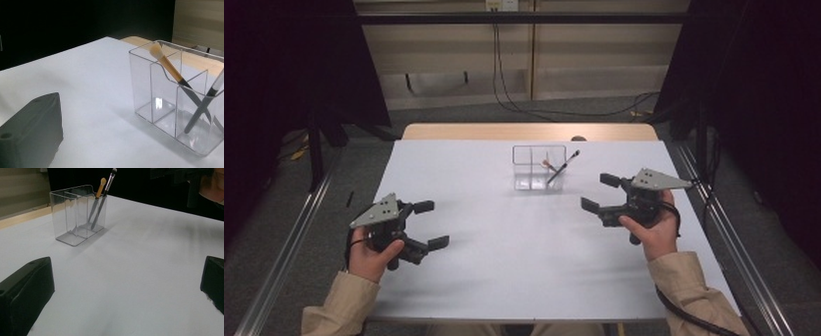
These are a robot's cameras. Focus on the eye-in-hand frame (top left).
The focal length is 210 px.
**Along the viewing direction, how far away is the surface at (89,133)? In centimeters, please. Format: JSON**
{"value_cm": 30.4}

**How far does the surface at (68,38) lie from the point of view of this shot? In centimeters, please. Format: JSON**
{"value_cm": 106.4}

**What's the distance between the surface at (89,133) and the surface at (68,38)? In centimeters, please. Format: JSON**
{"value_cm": 83.3}

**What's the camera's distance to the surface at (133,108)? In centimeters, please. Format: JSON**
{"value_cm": 34.0}

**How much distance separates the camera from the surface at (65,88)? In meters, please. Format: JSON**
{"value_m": 0.422}

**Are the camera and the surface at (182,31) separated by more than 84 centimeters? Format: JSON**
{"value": true}

